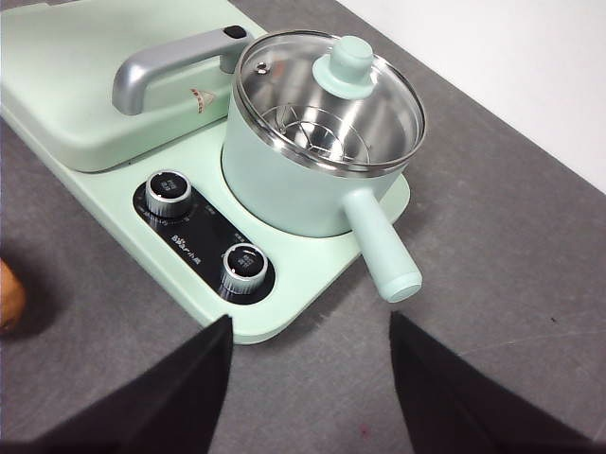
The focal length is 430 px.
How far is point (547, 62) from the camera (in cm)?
60.7
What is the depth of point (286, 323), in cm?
31.8
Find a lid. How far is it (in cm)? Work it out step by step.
Position in the image: (297, 90)
Edge pixels: (234, 89), (424, 117)
Size in pixels = √((424 − 234)² + (117 − 89)²) = 192 px
Physical size ≈ 15.6 cm
Distance from the camera = focal length × physical size ÷ size in pixels = 430 × 15.6 ÷ 192 = 34.9 cm
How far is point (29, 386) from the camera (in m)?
0.29
